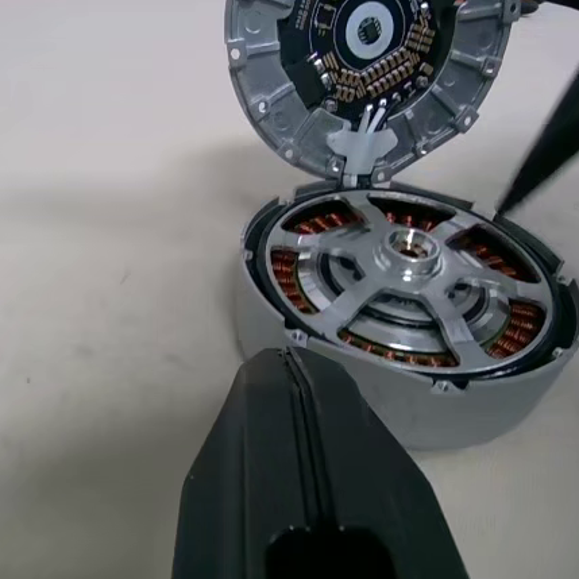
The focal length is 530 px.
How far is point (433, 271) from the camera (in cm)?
14.1
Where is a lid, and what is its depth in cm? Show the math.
Location: (354, 85)
Opposite edges: (236, 91), (487, 91)
Size in the image = 487 - 236 = 251 px
Actual size ~ 7.6 cm
Distance from the camera = focal length * actual size / size in the image = 530 * 7.6 / 251 = 16.0 cm
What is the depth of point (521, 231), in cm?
15.8
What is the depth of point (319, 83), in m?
0.16
